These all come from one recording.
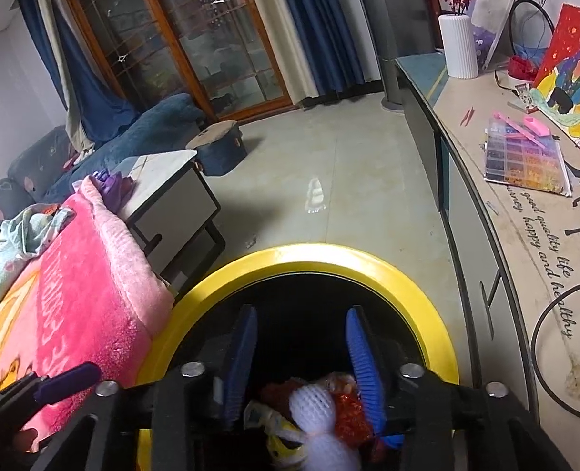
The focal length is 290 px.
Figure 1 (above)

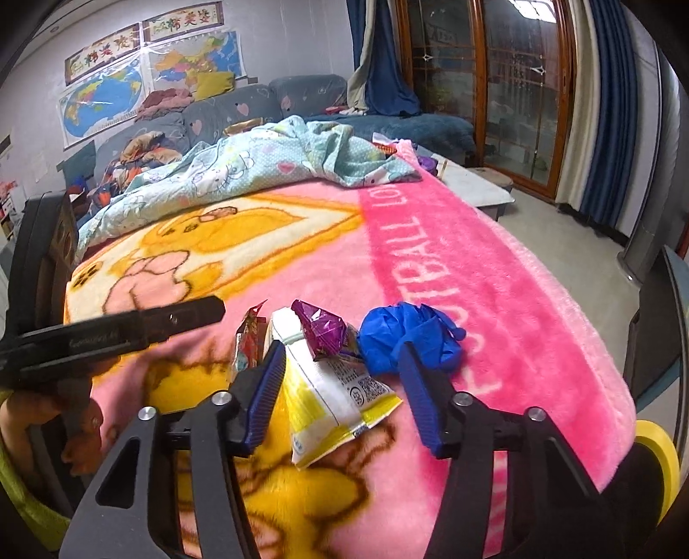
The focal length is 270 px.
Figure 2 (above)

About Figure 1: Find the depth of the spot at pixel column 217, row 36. 196.7 cm
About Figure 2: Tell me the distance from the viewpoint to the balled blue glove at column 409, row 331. 15.5 cm
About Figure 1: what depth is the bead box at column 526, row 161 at 32.1 cm
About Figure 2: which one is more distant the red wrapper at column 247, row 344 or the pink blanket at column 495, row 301 the pink blanket
